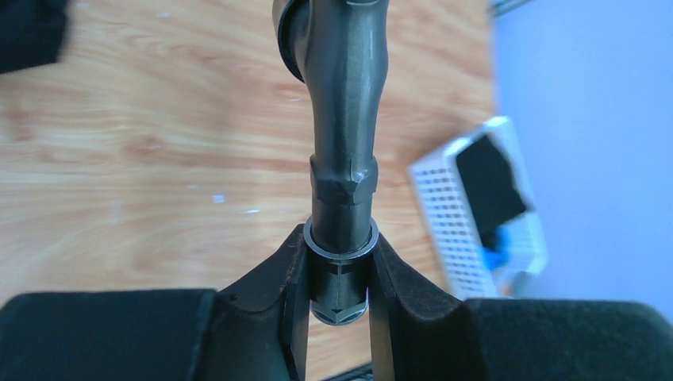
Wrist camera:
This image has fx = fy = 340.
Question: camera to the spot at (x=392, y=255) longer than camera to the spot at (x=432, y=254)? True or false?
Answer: False.

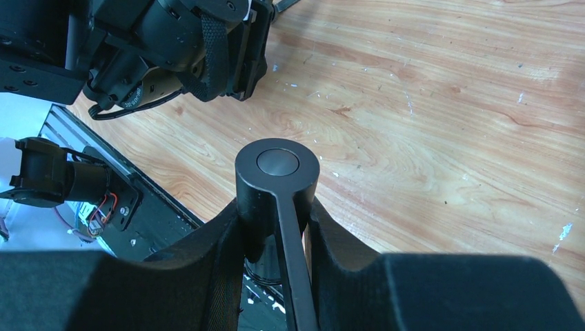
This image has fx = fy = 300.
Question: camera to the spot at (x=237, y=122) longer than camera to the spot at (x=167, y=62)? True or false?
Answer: True.

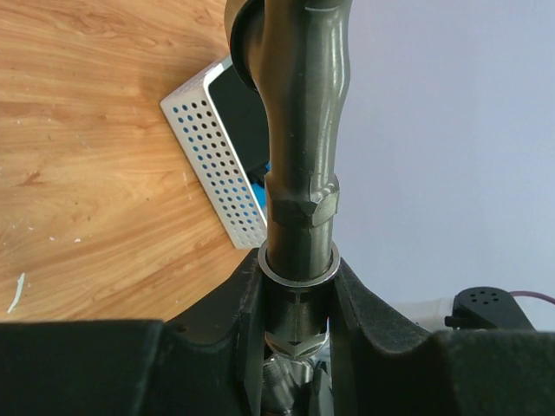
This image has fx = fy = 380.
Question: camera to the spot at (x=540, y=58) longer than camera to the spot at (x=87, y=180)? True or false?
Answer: True.

